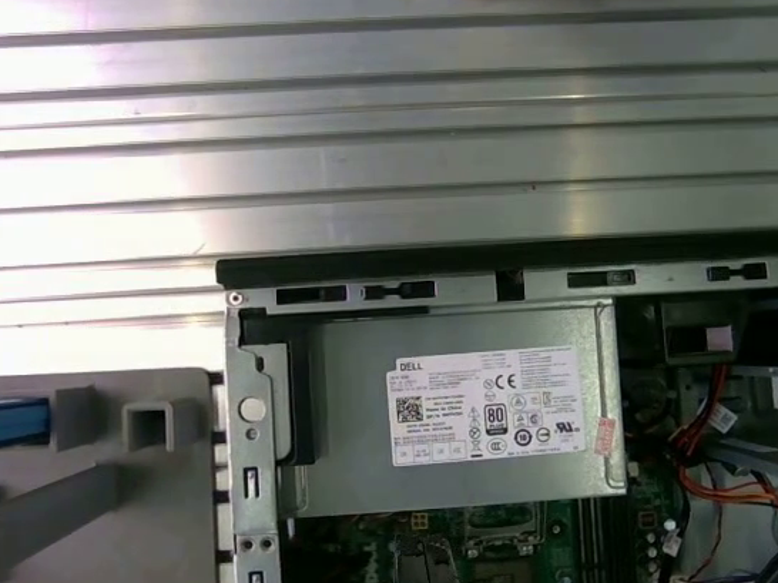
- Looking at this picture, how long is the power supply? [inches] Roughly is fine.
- Around 5 inches, longest side.
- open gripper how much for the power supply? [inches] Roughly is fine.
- 3 inches or so.
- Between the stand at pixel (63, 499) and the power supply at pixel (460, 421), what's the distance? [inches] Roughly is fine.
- roughly 9 inches
